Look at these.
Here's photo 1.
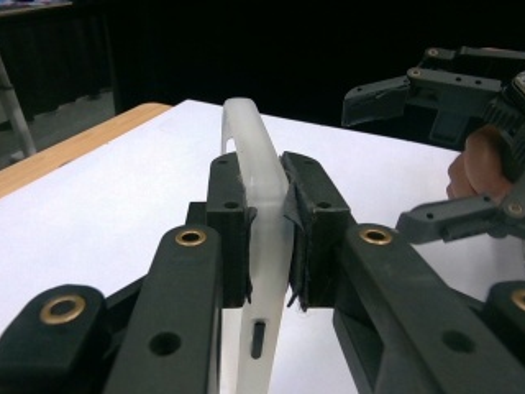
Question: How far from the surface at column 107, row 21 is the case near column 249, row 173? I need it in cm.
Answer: 149.2 cm

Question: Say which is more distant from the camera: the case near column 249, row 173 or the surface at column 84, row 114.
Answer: The surface at column 84, row 114

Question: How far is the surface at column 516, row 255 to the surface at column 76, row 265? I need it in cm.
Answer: 39.7 cm

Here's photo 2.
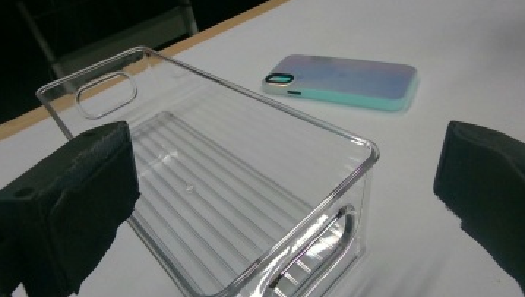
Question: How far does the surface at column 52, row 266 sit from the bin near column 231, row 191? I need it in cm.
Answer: 17.8 cm

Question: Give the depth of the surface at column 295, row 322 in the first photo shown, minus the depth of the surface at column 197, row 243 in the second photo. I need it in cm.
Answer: 6.2 cm

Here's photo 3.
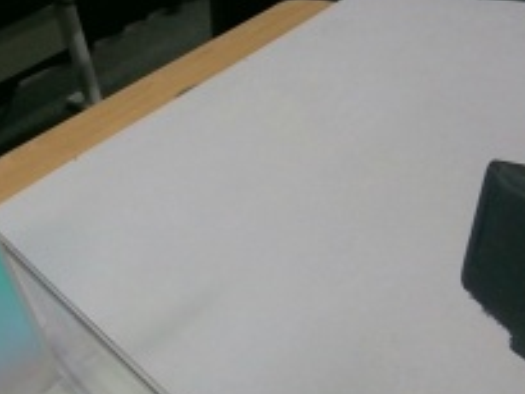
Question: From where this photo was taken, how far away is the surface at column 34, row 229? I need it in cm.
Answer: 34.8 cm

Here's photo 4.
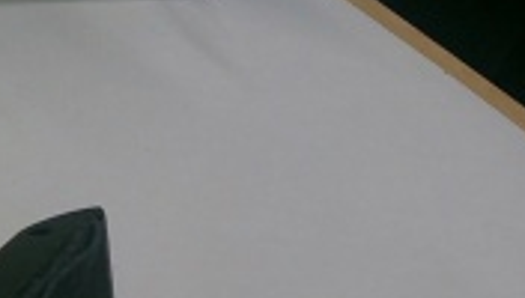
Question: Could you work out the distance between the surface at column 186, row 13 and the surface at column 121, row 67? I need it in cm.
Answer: 8.4 cm

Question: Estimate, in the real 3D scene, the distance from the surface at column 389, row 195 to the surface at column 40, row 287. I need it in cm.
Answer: 25.4 cm

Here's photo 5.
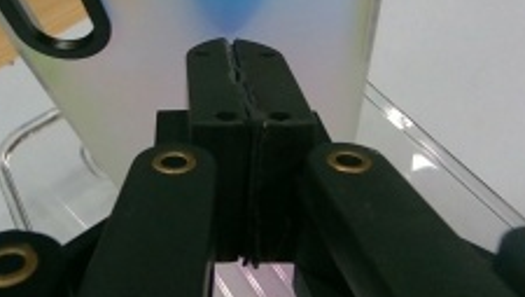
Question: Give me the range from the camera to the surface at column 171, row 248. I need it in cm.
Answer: 6.1 cm

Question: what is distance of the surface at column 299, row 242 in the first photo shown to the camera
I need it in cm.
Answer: 9.2 cm

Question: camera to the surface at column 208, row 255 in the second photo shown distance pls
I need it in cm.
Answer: 19.7 cm

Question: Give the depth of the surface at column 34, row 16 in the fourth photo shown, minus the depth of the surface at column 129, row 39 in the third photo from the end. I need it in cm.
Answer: -214.5 cm

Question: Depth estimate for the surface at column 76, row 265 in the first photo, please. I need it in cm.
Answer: 30.1 cm

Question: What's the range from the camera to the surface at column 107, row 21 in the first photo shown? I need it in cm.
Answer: 130.7 cm

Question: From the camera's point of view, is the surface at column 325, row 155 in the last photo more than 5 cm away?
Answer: Yes

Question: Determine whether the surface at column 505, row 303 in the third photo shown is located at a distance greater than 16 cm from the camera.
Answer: No

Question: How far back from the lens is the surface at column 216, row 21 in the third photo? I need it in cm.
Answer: 157.9 cm

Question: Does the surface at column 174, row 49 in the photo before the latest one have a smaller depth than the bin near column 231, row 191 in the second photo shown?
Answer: No

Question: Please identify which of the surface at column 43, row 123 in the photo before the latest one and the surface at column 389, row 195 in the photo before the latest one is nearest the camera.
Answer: The surface at column 43, row 123 in the photo before the latest one

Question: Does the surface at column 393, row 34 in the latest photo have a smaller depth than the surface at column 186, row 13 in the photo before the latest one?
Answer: Yes

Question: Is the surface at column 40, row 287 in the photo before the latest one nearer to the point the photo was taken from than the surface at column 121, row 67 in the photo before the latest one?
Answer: Yes

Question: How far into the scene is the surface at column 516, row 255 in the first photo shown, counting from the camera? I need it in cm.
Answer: 34.0 cm

